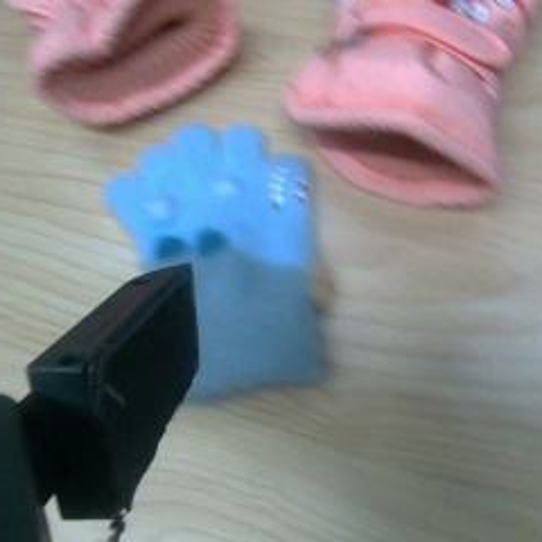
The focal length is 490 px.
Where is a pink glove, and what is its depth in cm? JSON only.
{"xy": [394, 95], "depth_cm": 17.8}
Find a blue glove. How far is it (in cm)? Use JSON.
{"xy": [211, 206], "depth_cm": 20.9}
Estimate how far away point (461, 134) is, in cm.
17.9
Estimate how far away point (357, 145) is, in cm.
21.4
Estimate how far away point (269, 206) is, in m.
0.209
